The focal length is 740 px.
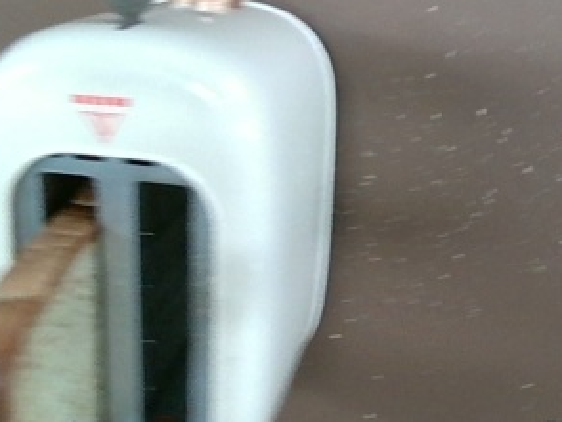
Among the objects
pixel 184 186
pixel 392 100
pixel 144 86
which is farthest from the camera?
pixel 392 100

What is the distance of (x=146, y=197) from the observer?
12.60 inches

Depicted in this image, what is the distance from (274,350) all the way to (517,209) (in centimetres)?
18.7

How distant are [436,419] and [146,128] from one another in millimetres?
310

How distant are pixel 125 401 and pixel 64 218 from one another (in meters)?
0.089

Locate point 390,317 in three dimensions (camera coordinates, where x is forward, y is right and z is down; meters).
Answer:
(0.485, 0.072, 0.069)

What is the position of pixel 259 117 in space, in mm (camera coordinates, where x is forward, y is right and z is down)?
(299, -8, -38)

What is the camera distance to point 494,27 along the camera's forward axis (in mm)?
409

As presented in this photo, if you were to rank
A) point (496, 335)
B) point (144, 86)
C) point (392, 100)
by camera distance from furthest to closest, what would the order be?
1. point (496, 335)
2. point (392, 100)
3. point (144, 86)

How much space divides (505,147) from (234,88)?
205 millimetres

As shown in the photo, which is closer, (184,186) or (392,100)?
(184,186)

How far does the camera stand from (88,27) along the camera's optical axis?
1.005 ft

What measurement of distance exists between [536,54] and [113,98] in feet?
0.799

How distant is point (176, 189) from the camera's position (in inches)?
12.74

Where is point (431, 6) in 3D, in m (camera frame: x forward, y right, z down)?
(0.413, 0.086, -0.118)

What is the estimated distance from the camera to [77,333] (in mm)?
320

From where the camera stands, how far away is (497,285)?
46.1 cm

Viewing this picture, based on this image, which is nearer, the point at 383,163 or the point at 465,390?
the point at 383,163

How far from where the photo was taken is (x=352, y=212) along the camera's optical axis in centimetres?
46.6

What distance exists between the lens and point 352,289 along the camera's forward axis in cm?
48.4

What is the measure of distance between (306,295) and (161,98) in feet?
0.548

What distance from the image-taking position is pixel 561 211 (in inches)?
17.17

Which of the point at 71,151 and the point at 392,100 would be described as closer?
the point at 71,151
